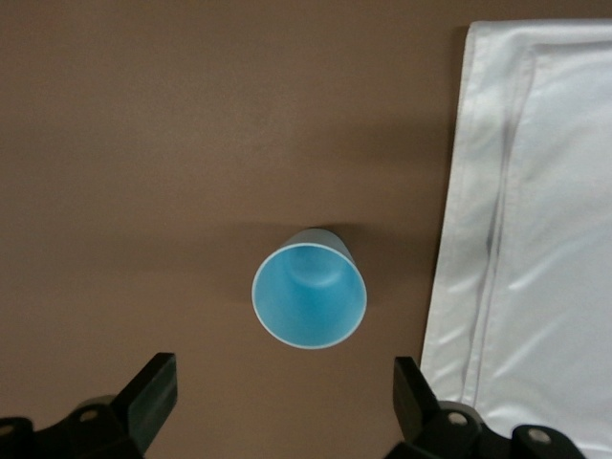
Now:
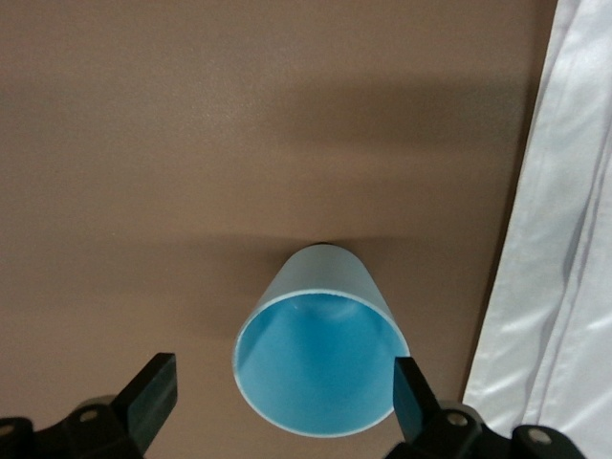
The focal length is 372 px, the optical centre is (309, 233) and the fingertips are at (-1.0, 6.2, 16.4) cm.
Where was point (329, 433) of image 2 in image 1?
[315, 345]
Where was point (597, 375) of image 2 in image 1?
[519, 325]
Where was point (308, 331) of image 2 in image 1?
[303, 291]
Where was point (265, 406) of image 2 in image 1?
[274, 329]
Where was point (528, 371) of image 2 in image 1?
[469, 324]
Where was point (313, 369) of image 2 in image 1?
[305, 315]
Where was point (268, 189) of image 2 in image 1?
[274, 190]
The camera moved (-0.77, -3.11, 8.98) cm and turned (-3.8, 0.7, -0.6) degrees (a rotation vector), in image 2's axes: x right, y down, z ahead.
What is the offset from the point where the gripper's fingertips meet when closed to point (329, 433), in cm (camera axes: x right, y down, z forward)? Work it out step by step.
Match in image 1: (315, 345)
Lens distortion: small
With the camera's turn undone = (315, 345) rotated by (3.8, -0.7, 0.6) degrees = (309, 319)
Parallax in y = 319 - 433 = -114 px
Pixels from centre = 319 - 233 = 86 px
Depth = (focal length * move down - pixels from centre * move ahead) / parallax = (372 * (-3.11) - 86 * 8.98) / (-114) = (-1156.92 - 772.28) / (-114) = -1929.2 / (-114) = 16.9 cm
Right of the camera = (x - centre x) * depth / focal length = (329 - 309) * 16.9 / 372 = 0.9 cm
Down from the camera = (y - centre y) * depth / focal length = (433 - 233) * 16.9 / 372 = 9.1 cm
Offset = (right, down, depth) - fingertips = (0.9, 9.1, 16.9) - (-1.0, 6.2, 16.4) = (1.9, 2.9, 0.5) cm
Between the fingers? no
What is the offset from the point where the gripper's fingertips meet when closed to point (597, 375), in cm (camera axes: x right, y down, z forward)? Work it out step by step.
Match in image 1: (519, 325)
Lens distortion: small
With the camera's turn undone = (519, 325) rotated by (3.8, -0.7, 0.6) degrees = (509, 301)
Parallax in x = 509 - 597 = -88 px
Pixels from centre = 509 - 309 = 200 px
Depth = (focal length * move right - pixels from centre * move ahead) / parallax = (372 * (-0.77) - 200 * 8.98) / (-88) = (-286.44 - 1796) / (-88) = -2082.44 / (-88) = 23.7 cm
Right of the camera ~ 18.5 cm
Down from the camera ~ 9.2 cm
Offset = (right, down, depth) - fingertips = (18.5, 9.2, 23.7) - (-1.0, 6.2, 16.4) = (19.5, 3.0, 7.3) cm
Between the fingers? no
